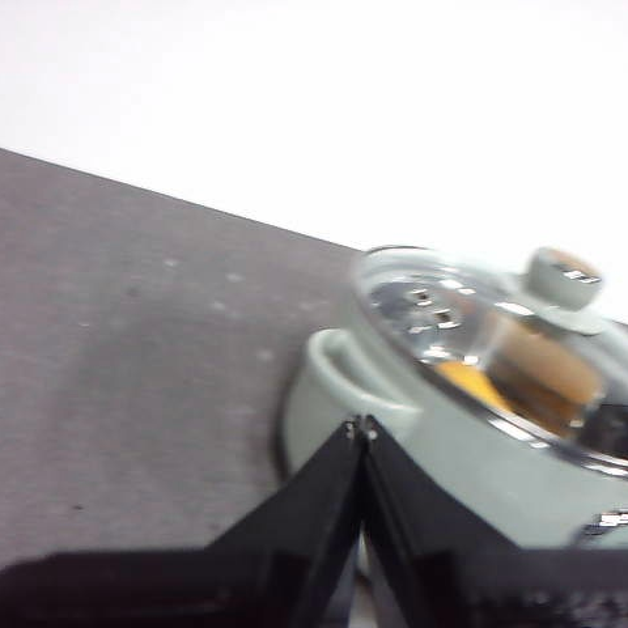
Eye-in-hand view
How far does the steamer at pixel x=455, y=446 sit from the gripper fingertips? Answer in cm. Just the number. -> 15.9
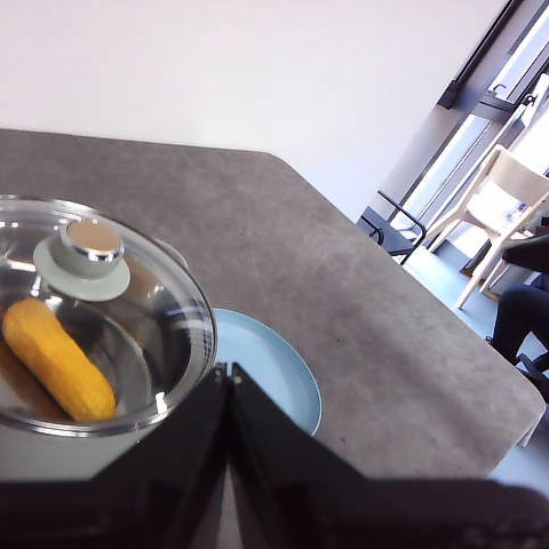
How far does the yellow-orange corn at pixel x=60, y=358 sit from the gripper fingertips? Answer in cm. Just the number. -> 30.0
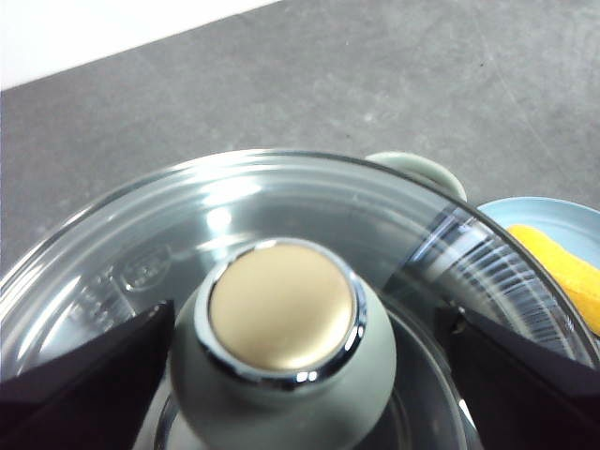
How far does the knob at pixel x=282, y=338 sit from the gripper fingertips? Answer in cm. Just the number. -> 2.7
